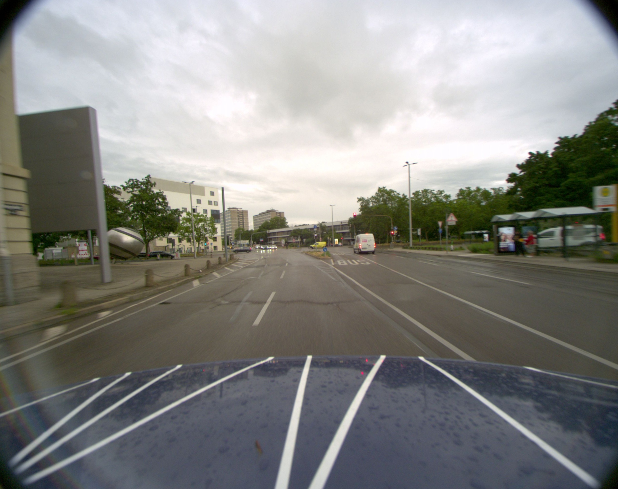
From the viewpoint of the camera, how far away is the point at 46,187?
1006 cm

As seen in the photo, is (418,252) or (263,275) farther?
(418,252)

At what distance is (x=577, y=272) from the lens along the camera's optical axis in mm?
8674

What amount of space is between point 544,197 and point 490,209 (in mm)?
53456

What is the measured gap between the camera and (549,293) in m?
6.54

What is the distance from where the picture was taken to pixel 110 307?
6359mm

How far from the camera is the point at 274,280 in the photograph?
10.5 metres

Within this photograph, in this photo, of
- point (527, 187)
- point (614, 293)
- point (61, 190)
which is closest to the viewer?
point (614, 293)

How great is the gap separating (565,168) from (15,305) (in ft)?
182

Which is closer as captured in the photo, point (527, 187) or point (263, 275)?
point (263, 275)

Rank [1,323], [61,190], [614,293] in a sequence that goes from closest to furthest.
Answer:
[1,323], [614,293], [61,190]

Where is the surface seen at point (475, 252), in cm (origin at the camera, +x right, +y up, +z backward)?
(1426, -52, -1873)

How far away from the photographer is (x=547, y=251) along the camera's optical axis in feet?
42.1

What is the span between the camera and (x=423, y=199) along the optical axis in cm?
6099

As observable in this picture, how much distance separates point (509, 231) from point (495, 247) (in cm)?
135

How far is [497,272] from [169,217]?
4285 centimetres

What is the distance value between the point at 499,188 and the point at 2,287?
85435mm

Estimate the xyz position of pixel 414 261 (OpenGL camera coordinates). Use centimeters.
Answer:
(829, -115, -1720)

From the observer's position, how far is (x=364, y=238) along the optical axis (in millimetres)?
27354

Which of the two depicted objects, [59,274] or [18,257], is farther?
[59,274]

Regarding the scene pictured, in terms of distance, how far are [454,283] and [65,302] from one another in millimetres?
13648

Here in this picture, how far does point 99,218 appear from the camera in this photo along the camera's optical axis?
9978mm

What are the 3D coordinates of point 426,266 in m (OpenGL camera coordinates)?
(7.56, -1.29, -14.10)
